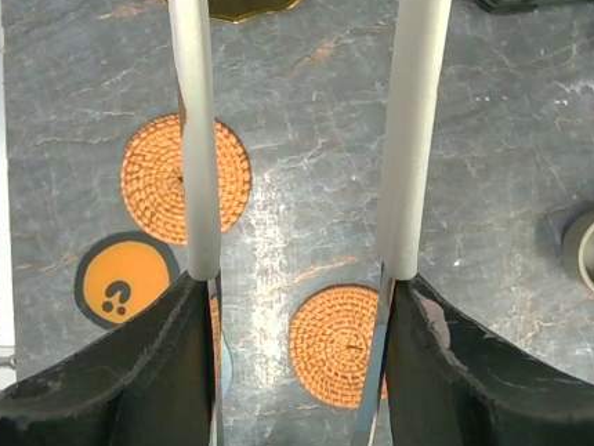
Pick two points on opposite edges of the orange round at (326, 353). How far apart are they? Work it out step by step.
Actual size ≈ 9.3 cm
Opposite edges: (319, 399), (338, 286)
Size in pixels = √((338 - 319)² + (399 - 286)²) = 115 px
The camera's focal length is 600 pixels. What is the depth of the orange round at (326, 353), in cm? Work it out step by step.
Distance = focal length · actual size / size in pixels = 600 · 9.3 / 115 = 48.5 cm
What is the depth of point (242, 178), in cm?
48.1
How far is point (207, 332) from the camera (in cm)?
10.3
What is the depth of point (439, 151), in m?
0.475
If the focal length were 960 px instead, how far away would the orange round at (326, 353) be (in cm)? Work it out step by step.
Distance = focal length · actual size / size in pixels = 960 · 9.3 / 115 = 77.6 cm
